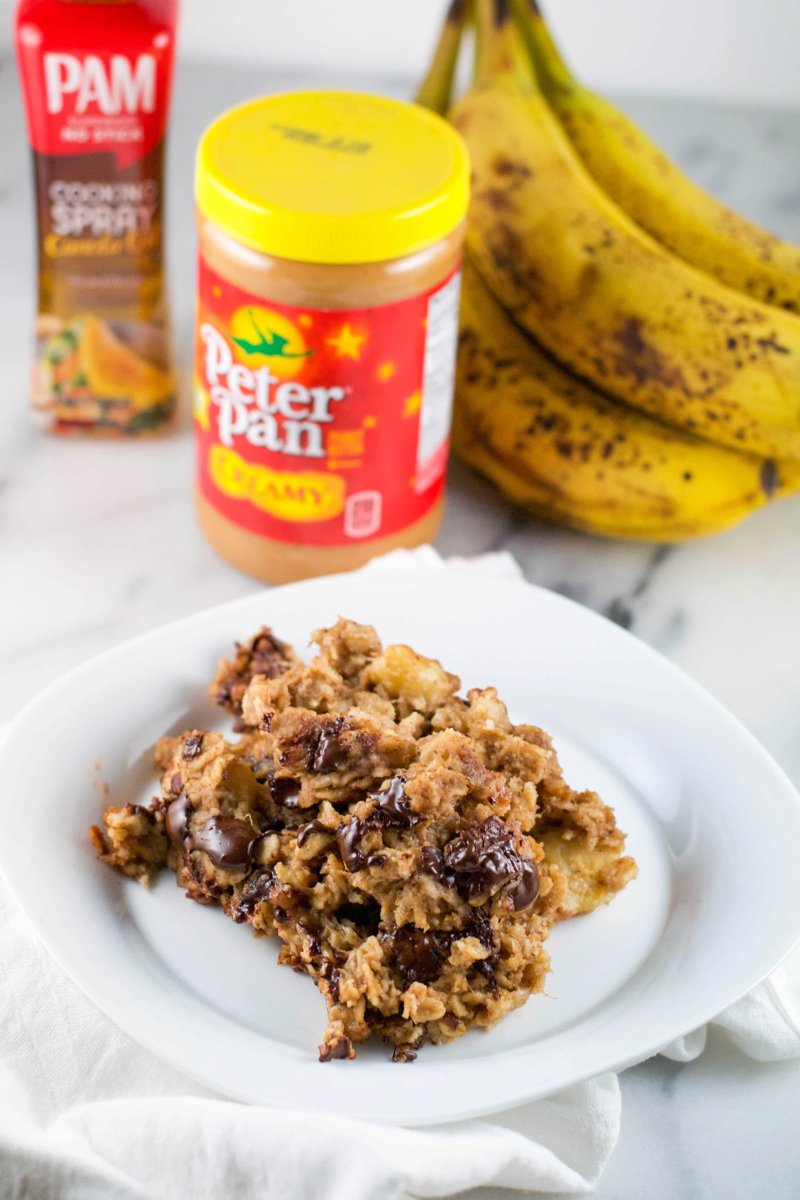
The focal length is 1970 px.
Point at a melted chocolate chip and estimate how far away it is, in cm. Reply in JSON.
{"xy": [483, 857], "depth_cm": 48.5}
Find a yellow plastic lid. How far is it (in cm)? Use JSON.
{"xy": [333, 175], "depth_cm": 58.6}
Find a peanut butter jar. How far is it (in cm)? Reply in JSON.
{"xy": [324, 329], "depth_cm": 59.1}
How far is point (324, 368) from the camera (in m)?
0.600
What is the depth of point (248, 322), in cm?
60.0
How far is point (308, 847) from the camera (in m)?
0.499
